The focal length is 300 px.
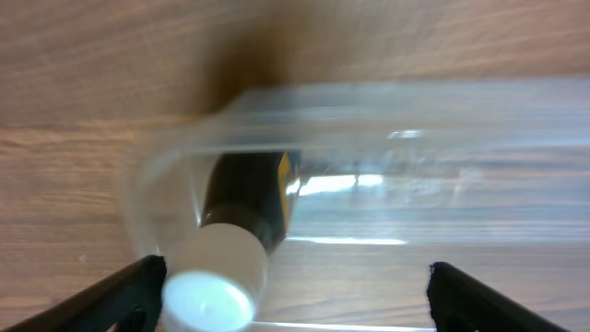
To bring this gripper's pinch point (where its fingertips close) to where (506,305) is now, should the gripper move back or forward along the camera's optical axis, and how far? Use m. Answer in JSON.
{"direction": "back", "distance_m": 0.030}

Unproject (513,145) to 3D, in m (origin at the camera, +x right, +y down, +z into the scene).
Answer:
(0.131, -0.013, 0.179)

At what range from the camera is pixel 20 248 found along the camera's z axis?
245mm

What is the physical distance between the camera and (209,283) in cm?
8.3

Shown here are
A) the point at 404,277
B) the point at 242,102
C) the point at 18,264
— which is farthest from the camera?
the point at 18,264

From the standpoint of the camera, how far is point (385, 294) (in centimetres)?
24.4

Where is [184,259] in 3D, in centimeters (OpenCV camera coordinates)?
(-3.3, 2.7, 8.8)

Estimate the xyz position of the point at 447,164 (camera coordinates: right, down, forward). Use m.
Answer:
(0.095, -0.001, 0.188)

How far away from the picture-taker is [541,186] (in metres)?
0.190

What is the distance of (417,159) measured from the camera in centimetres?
18.7

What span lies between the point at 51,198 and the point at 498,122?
0.307 metres

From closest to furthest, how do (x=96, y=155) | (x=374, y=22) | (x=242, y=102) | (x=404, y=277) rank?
(x=374, y=22)
(x=242, y=102)
(x=96, y=155)
(x=404, y=277)

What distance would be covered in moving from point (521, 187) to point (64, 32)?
0.952 ft

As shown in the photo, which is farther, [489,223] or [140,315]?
[489,223]

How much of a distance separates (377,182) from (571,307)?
19.9cm

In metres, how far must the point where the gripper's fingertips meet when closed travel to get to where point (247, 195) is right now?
0.035

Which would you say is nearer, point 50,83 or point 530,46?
point 530,46

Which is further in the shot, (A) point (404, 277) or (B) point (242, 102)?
(A) point (404, 277)

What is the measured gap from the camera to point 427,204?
0.663ft

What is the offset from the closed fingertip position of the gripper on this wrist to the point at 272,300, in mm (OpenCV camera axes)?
(-19, 80, 159)

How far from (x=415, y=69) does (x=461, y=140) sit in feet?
0.176

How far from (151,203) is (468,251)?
0.234 meters

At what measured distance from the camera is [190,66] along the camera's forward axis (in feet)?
0.558

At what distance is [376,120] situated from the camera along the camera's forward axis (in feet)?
0.582

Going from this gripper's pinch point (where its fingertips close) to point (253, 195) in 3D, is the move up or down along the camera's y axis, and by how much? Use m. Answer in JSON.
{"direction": "up", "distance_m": 0.022}

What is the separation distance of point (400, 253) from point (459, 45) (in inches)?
5.71

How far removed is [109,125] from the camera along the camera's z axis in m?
0.190
